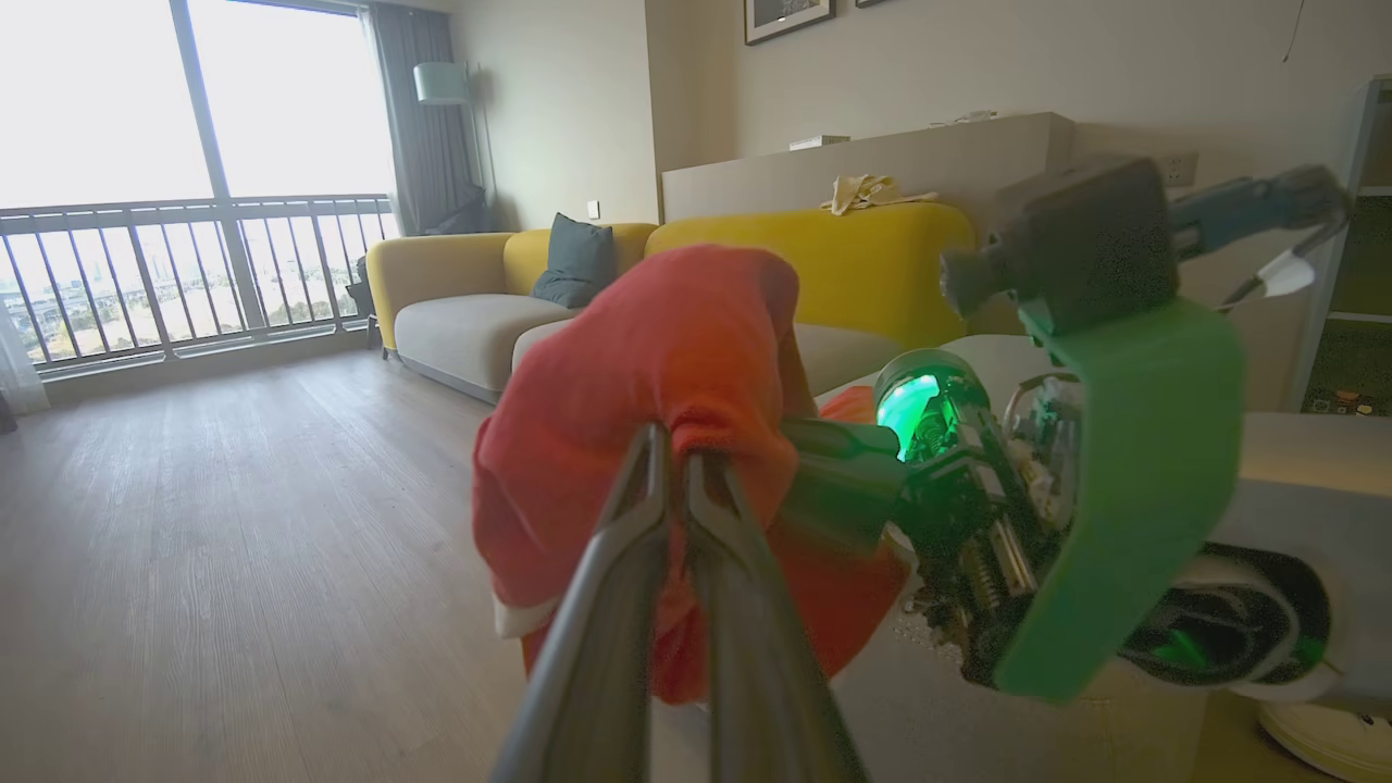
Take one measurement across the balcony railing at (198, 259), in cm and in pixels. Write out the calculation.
Actual size ≈ 72.0 cm
Edge pixels: (195, 201), (203, 344)
Apparent size = √((203 − 195)² + (344 − 201)²) = 143 px
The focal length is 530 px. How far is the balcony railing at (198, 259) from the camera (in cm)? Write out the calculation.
Distance from the camera = focal length × actual size / apparent size = 530 × 72.0 / 143 = 266.9 cm
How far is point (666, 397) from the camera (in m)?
0.096
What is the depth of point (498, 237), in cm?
261.0
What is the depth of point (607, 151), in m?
2.357
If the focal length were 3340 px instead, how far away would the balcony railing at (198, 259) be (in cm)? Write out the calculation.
Distance from the camera = focal length × actual size / apparent size = 3340 × 72.0 / 143 = 1681.7 cm
